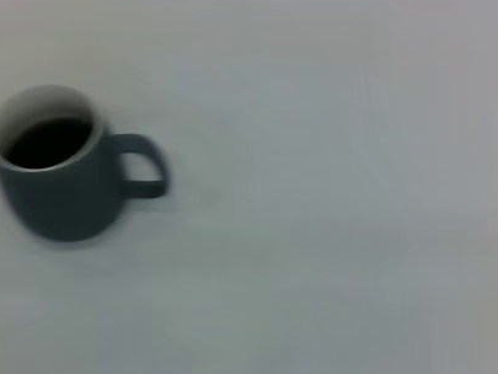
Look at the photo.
### How far should the jaws open to grab the cup at (59,182) in m? Use a full sentence.
Measured across, the cup at (59,182) comes to 0.090 m.

### Give me the range from the camera to the cup at (59,182). Report lengths in m. Use a full sentence.
Seen from the camera, the cup at (59,182) lies at a depth of 0.509 m.

